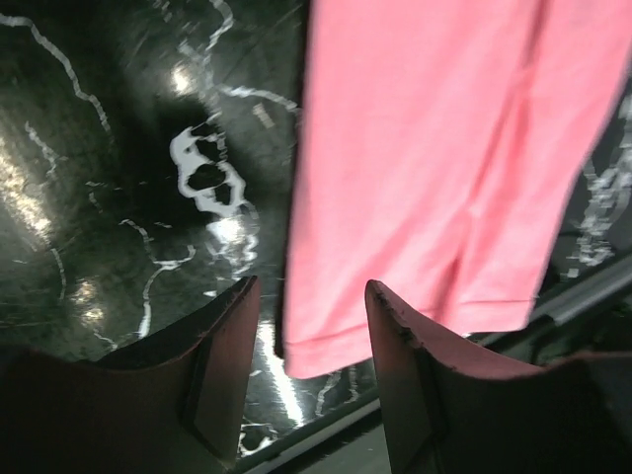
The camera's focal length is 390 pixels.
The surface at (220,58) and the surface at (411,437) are 14.4 cm apart.
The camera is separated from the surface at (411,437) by 8.4 cm.
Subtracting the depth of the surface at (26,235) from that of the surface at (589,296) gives 22.2 cm.
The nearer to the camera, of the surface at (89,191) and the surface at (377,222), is the surface at (89,191).
